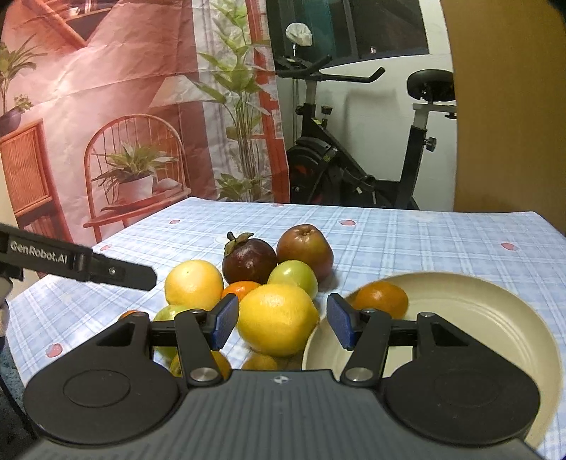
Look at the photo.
Depth reading at pixel x=229, y=441? I need it in inches. Tell me briefly.
=> I'd say 1.4 inches.
nearer the camera? pixel x=279, y=182 or pixel x=60, y=231
Tell me briefly.
=> Pretty sure it's pixel x=60, y=231.
Check whether the distance from the camera to pixel x=126, y=281 exceeds 2.3 inches. Yes or no?
=> Yes.
Determine whether pixel x=351, y=198 is located at a distance greater than 20 inches from the camera. Yes or no?
=> Yes.
Relative to the camera, is pixel x=377, y=95 farther off than pixel x=441, y=101? Yes or no?
=> Yes.
